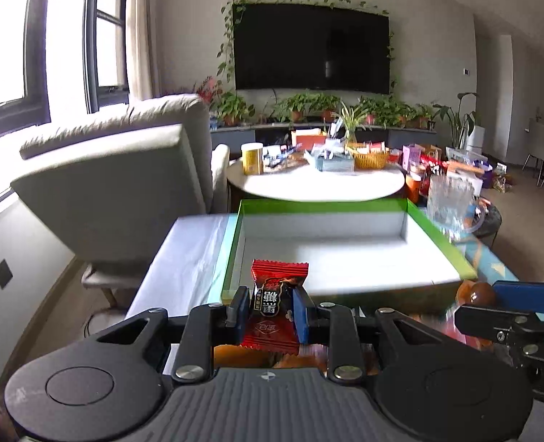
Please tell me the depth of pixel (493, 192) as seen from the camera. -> Relative to the camera, pixel (493, 192) sits at a depth of 197.4 centimetres.
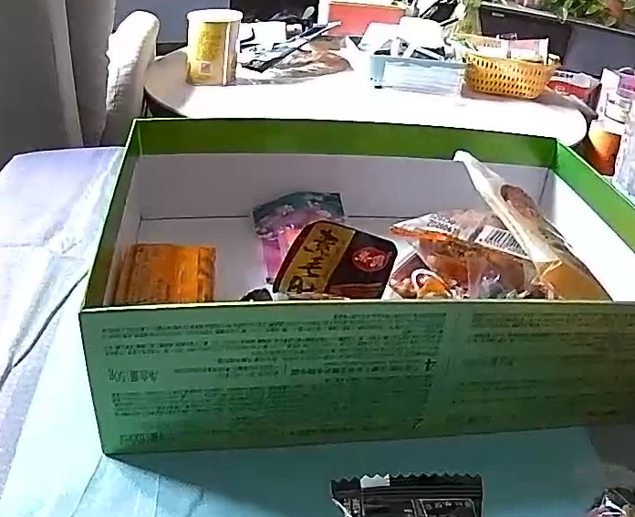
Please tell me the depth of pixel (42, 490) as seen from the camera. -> Relative to the camera, pixel (42, 490) sits at a depth of 23.3 centimetres.
